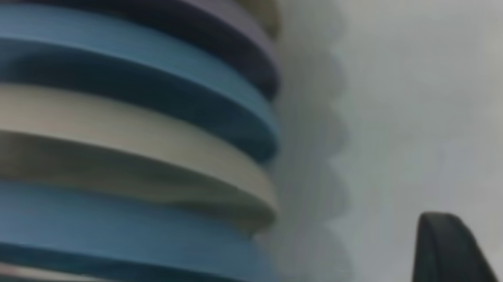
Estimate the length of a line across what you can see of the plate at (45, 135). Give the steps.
True size ≈ 3.6 cm
Opposite edges: (108, 193), (125, 104)
Apparent size = √((125 − 108)² + (193 − 104)²) = 91 px
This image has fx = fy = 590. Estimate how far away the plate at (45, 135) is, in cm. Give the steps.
Distance = focal length × true size / apparent size = 590 × 3.6 / 91 = 23.3 cm
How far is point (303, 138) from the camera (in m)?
0.38
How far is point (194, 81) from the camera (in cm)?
25.3
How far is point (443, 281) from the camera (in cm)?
9.7
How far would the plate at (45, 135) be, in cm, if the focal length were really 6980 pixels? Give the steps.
Distance = focal length × true size / apparent size = 6980 × 3.6 / 91 = 276.1 cm
